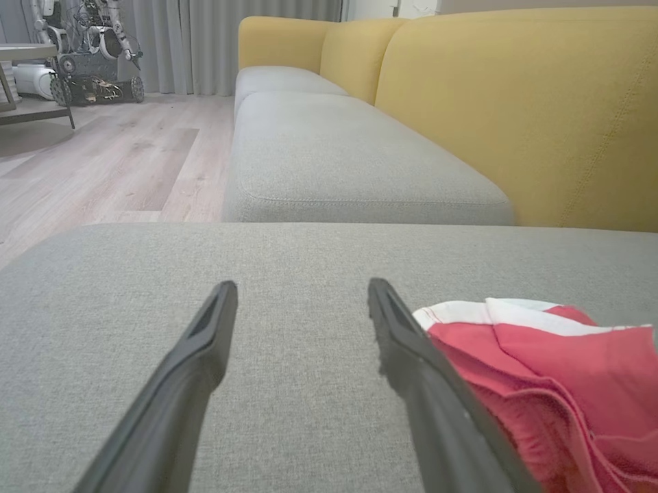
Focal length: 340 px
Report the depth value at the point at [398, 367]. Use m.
0.082m.
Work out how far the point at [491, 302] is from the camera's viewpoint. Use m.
0.222m.
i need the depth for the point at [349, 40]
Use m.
1.866m.
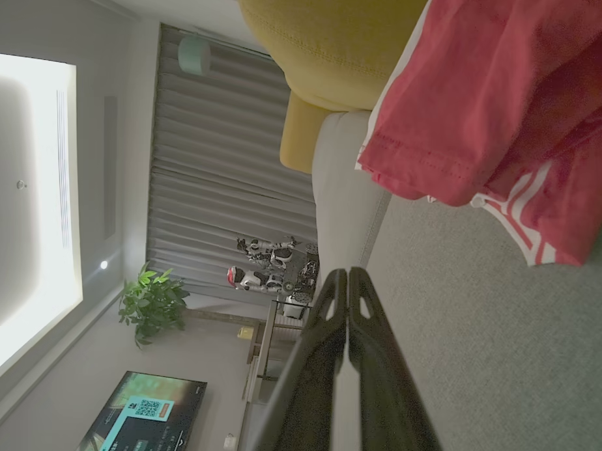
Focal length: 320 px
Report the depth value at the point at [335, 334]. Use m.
0.074m.
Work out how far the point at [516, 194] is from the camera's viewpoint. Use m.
0.163m.
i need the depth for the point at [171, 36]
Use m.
3.562m.
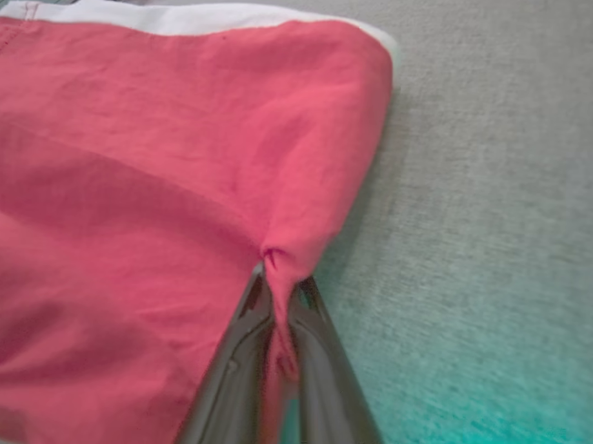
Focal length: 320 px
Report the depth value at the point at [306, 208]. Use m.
0.089m.
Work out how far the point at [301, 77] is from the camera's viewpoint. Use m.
0.110m.
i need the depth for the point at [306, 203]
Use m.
0.090m.
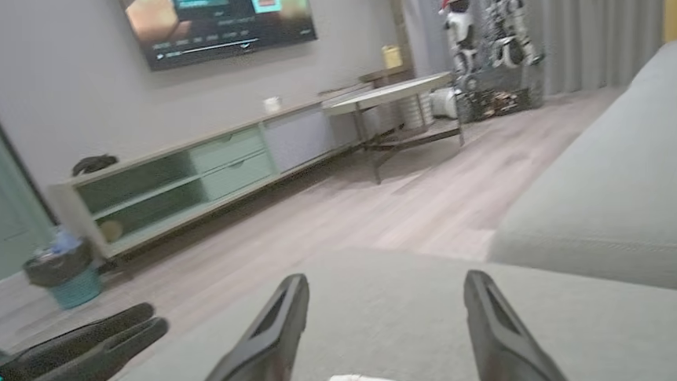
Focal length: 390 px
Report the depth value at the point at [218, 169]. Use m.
2.248m.
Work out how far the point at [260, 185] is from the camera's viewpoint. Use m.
2.391m.
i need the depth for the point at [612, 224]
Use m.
0.461m.
